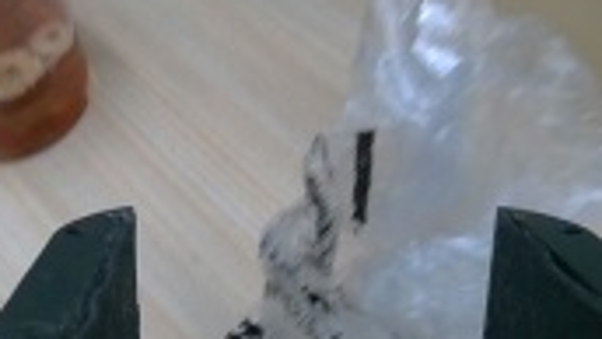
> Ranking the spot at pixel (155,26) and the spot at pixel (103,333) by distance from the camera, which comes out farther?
The spot at pixel (155,26)
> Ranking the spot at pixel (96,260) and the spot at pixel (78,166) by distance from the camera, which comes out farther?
The spot at pixel (78,166)
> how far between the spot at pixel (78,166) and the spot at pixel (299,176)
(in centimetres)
Around 6.1 centimetres
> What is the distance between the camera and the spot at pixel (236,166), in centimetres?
Around 20.7 centimetres
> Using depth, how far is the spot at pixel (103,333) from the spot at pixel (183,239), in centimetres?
Around 11.5 centimetres
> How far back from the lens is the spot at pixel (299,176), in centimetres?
Around 20.4 centimetres
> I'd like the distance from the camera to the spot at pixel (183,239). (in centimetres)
Around 19.4 centimetres
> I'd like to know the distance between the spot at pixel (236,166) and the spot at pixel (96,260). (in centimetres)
Around 12.3 centimetres
